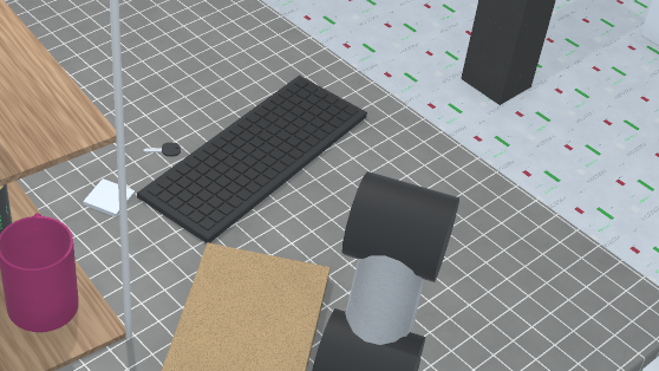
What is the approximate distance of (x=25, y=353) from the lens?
131.0 centimetres

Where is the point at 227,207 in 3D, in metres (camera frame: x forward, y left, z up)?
(1.510, 0.138, -0.029)

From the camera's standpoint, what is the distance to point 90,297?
1.383 metres

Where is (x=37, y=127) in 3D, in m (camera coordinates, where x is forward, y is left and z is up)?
(1.130, 0.298, 0.060)

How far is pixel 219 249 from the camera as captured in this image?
144.3 centimetres

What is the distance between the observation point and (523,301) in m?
1.462

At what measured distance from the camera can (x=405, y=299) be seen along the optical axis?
1.020 metres

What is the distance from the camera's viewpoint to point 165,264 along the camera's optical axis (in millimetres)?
1447

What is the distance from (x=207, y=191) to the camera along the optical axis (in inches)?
60.14

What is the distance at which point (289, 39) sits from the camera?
71.95 inches

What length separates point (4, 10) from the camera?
4.165ft

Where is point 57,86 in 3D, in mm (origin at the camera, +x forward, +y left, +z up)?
(1179, 289, 105)
